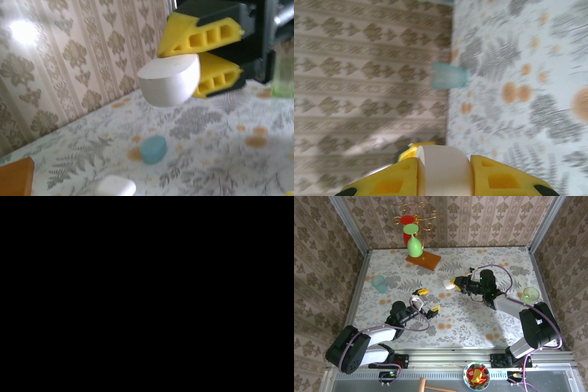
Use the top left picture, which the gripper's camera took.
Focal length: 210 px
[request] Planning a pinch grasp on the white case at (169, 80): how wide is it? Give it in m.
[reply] 0.044 meters or so.
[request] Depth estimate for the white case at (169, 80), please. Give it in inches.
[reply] It's roughly 5.3 inches from the lens.
